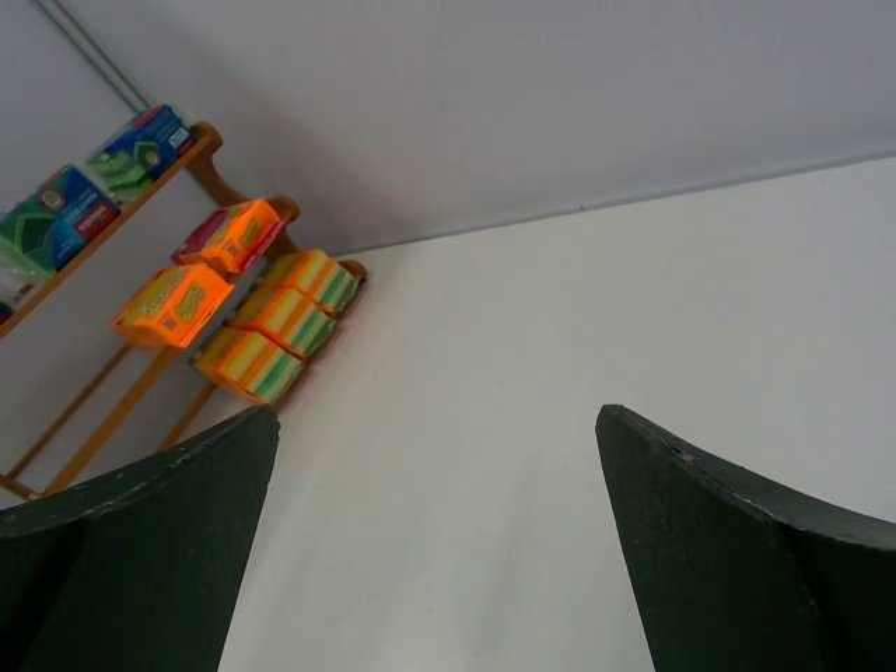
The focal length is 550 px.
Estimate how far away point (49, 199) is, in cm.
60.5
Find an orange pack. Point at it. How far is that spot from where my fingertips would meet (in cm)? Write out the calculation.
Where the fingertips would meet: pixel (434, 415), depth ≈ 14.9 cm
Orange pack: pixel (172, 307), depth ≈ 64.9 cm
Ahead = object depth - fingertip depth = 64.9 - 14.9 = 50.0 cm
Right of the fingertips ≈ -32.4 cm
Down from the fingertips ≈ -6.0 cm
Straight-line distance = sqrt(ahead^2 + right^2 + down^2) = sqrt(50.0^2 + (-32.4)^2 + (-6.0)^2) = 59.9 cm
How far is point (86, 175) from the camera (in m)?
0.645
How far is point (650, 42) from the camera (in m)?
0.565
